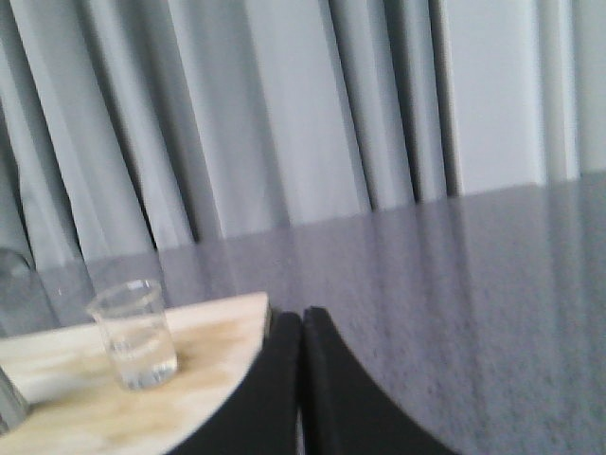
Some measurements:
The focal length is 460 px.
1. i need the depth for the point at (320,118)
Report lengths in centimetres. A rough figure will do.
That's 73 centimetres.
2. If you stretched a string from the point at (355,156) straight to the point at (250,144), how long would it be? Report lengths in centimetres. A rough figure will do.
Roughly 17 centimetres in a straight line.
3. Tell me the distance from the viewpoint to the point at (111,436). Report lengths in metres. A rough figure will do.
Maybe 0.28 metres.
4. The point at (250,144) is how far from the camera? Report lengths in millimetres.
Depth: 743 millimetres.
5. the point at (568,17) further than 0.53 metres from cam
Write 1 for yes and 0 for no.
1
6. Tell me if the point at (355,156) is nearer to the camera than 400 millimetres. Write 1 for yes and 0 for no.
0
